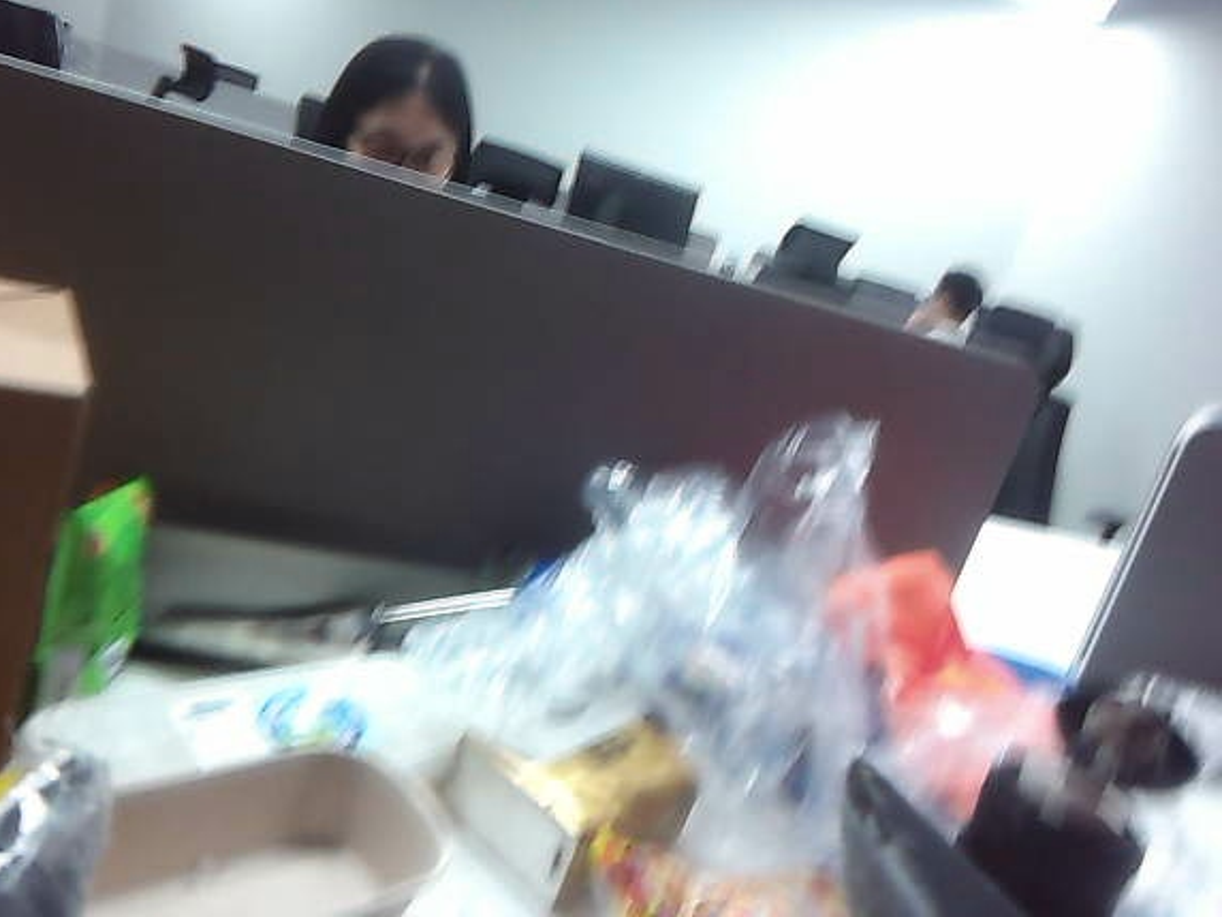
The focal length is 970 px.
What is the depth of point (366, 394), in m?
0.759
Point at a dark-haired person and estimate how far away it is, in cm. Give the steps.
Position in the image: (400, 105)
Endpoints: (335, 80), (472, 122)
Size in pixels = √((472 − 335)² + (122 − 80)²) = 143 px
True size ≈ 19.8 cm
Depth = focal length × true size / size in pixels = 970 × 19.8 / 143 = 134.3 cm
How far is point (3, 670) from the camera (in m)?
0.438
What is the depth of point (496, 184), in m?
3.462
